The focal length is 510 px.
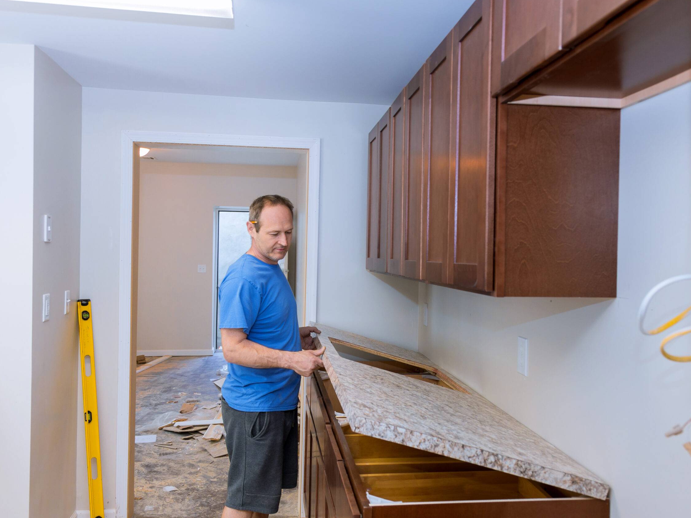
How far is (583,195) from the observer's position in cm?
121

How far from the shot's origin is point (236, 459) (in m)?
2.08

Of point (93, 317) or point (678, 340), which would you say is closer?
point (678, 340)

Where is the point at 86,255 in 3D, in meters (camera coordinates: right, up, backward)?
(-1.43, 0.02, -2.87)

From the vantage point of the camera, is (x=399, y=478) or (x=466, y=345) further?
(x=466, y=345)

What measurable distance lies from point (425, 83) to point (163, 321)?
237 inches

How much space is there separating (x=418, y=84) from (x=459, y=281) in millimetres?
875

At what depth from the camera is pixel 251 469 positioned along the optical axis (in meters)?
2.06

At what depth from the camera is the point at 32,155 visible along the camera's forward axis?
232 cm

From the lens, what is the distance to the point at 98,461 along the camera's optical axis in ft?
9.24

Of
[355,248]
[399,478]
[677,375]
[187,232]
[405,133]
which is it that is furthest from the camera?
[187,232]

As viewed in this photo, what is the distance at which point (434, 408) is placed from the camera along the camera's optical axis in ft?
5.19

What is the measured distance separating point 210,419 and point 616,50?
14.5 ft

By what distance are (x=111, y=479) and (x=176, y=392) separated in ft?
8.34

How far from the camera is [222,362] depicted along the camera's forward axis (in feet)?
21.8

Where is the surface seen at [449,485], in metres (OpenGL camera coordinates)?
(0.32, -0.70, -1.55)

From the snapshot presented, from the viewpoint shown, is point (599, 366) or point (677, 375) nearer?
point (677, 375)

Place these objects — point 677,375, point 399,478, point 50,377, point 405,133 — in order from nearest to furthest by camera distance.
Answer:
point 677,375
point 399,478
point 405,133
point 50,377

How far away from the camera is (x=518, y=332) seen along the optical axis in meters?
1.78

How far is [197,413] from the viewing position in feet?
15.5

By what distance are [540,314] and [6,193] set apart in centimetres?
232

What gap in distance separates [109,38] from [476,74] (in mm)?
1690

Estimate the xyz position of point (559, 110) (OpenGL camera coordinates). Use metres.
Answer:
(0.50, 0.35, -1.18)
